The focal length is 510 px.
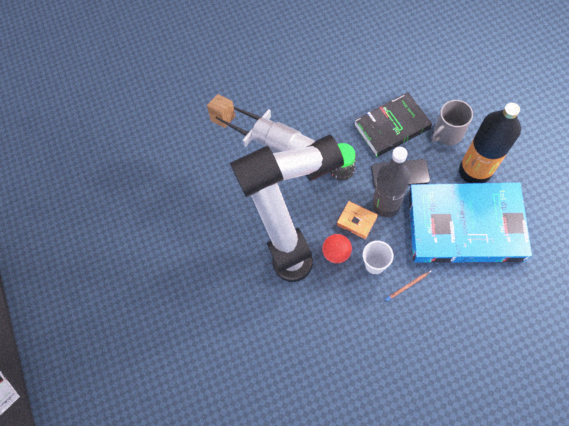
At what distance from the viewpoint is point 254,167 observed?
1.018m

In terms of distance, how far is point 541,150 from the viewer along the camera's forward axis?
55.14 inches

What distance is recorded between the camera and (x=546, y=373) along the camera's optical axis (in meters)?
1.200

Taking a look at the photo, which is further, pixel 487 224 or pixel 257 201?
pixel 487 224

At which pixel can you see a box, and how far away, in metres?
[469,223], 1.291 metres

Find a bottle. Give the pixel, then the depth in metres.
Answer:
[491, 145], 1.185 metres

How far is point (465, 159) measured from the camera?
4.372ft

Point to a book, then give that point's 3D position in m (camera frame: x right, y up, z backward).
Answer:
[392, 124], at (0.306, 0.250, -1.436)

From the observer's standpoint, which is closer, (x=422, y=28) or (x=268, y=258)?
(x=268, y=258)

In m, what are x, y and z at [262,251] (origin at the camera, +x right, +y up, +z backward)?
(-0.058, -0.104, -1.369)

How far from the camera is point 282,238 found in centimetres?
115.9

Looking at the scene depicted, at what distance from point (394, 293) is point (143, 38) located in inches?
44.78

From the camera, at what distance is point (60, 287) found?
1385 millimetres

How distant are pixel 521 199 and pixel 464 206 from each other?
0.146m

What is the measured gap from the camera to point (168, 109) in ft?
5.112

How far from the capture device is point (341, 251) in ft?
4.207

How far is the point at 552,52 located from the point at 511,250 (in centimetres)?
66.3

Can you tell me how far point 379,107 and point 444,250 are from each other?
0.459 meters

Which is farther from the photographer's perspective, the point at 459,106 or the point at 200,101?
the point at 200,101

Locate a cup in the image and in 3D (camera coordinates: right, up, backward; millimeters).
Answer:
(377, 256), at (243, -115, -1332)

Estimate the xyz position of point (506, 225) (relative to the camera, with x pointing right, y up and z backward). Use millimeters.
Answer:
(558, -31, -1281)
